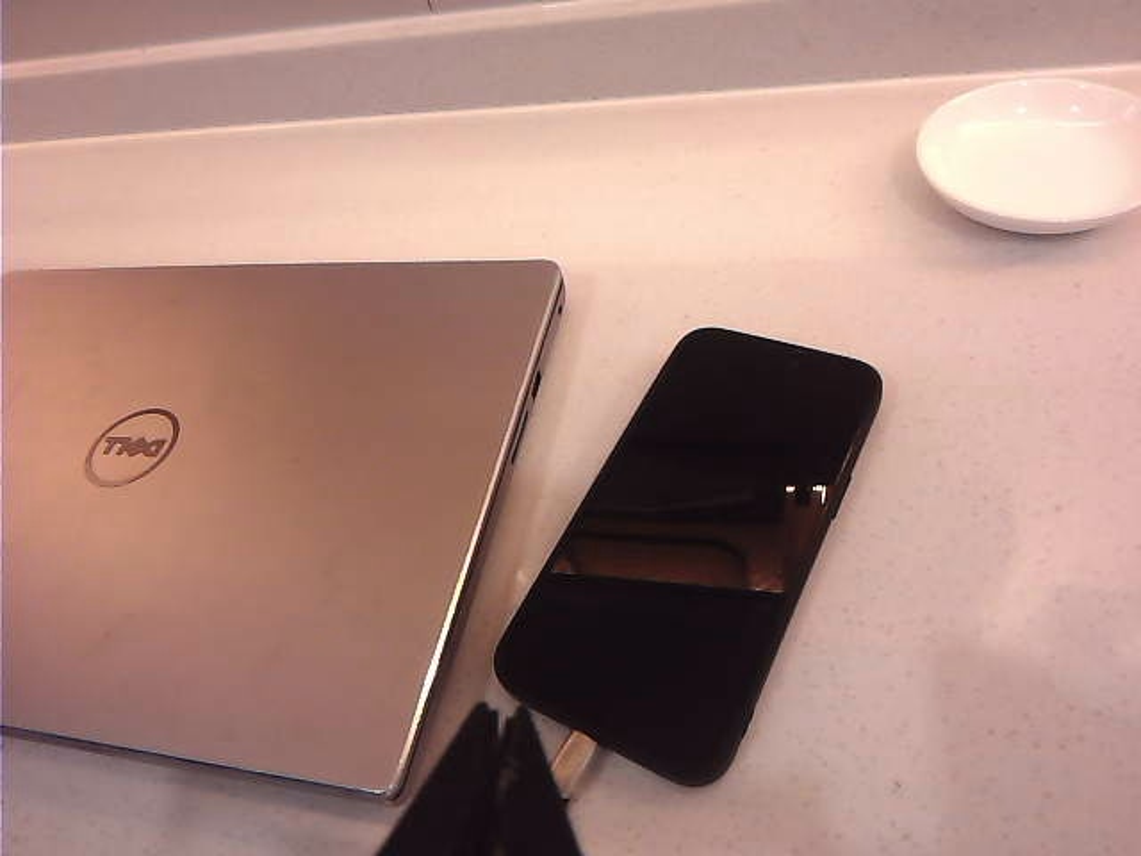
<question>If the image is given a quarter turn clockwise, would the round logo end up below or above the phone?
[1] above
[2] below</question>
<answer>1</answer>
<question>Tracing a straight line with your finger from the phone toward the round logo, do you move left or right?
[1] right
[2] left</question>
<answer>2</answer>
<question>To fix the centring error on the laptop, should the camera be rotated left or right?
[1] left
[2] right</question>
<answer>1</answer>
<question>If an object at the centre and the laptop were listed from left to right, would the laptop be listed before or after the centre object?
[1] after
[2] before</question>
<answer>2</answer>
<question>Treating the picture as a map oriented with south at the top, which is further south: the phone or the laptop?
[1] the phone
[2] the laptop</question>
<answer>2</answer>
